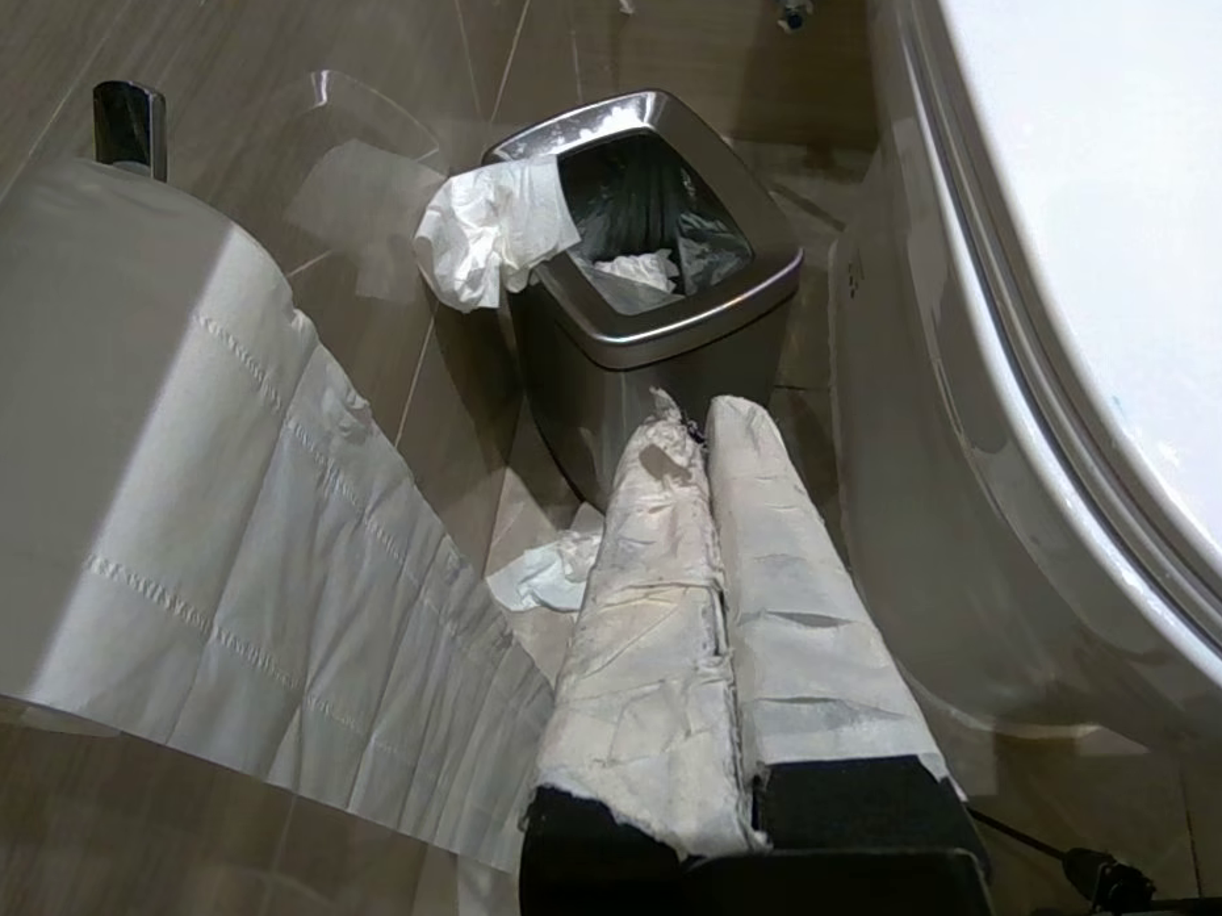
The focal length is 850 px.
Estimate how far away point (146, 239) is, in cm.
16.2
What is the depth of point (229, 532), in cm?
17.8
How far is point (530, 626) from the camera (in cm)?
75.6
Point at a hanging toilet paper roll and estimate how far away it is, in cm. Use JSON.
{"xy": [41, 430], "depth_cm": 14.4}
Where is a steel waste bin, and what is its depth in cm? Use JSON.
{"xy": [651, 326], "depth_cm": 54.7}
